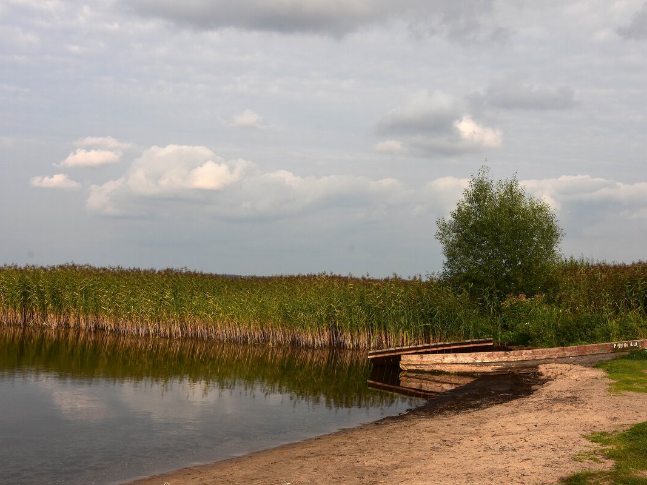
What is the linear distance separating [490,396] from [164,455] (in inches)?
347

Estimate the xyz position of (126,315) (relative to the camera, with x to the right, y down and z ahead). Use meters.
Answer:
(-10.52, 3.90, 29.87)

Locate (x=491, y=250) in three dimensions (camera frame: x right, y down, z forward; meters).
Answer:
(8.00, 0.39, 26.68)

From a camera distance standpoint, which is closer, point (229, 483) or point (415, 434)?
point (229, 483)

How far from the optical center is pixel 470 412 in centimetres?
1310

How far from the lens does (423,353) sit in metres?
21.0

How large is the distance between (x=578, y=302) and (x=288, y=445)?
55.2ft

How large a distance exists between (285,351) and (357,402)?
31.8ft

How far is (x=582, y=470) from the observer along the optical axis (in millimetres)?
7716

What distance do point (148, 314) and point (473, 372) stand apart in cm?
1779

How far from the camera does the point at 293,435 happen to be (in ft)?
42.1

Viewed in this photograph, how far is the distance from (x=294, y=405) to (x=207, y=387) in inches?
147

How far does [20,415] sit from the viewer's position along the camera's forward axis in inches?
563

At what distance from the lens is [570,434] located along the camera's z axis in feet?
31.7

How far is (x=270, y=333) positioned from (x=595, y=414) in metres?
18.3

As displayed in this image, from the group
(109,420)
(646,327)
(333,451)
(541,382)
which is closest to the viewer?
(333,451)

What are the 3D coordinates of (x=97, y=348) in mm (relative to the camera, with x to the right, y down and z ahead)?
(-10449, 4921, 25858)

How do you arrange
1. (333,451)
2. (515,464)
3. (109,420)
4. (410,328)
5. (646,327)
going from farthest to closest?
(410,328) → (646,327) → (109,420) → (333,451) → (515,464)

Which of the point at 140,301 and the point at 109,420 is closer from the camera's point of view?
the point at 109,420

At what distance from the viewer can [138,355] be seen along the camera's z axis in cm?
2439

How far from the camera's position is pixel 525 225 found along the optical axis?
26.7 meters

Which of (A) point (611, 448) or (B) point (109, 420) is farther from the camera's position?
(B) point (109, 420)

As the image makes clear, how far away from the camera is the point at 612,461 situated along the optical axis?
8045 millimetres
